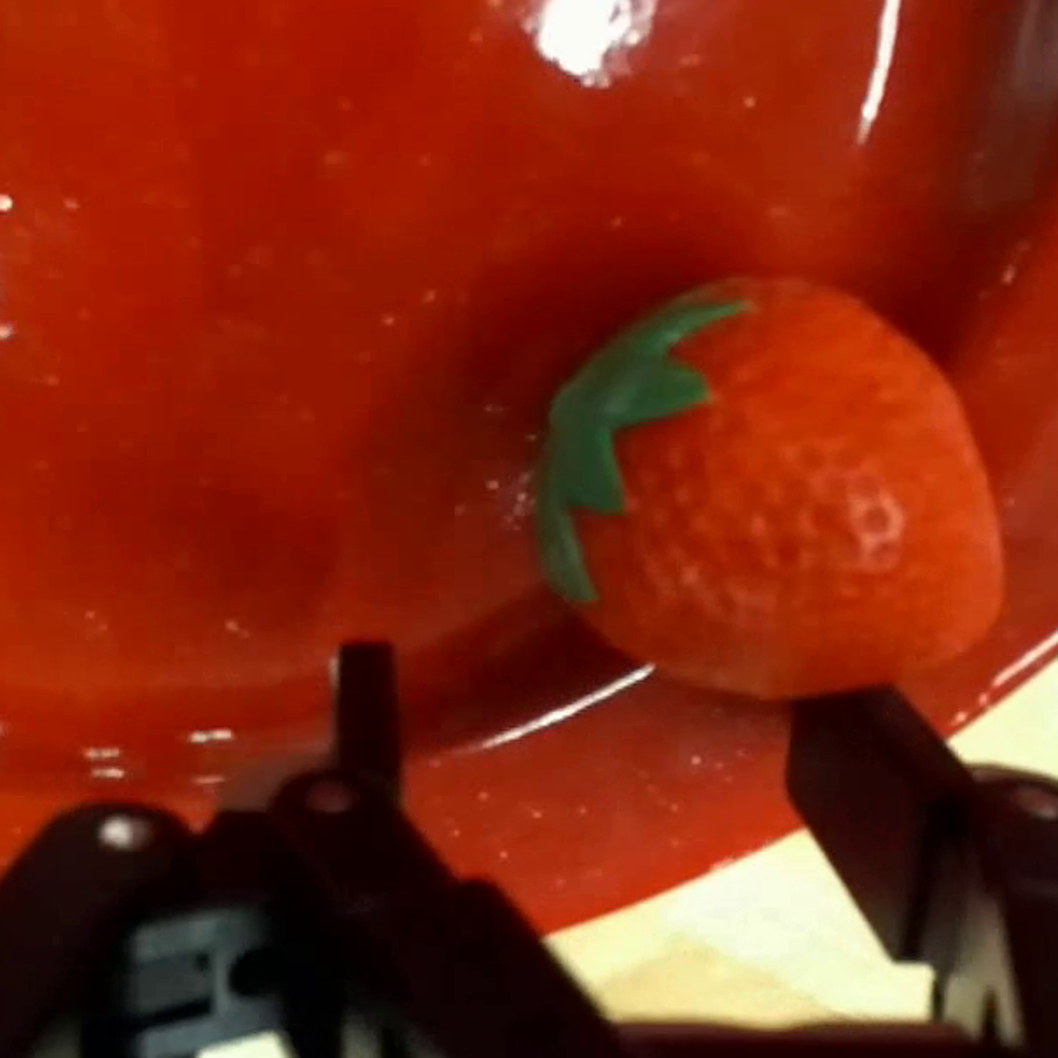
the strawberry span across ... 4.6 cm
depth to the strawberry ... 12.5 cm
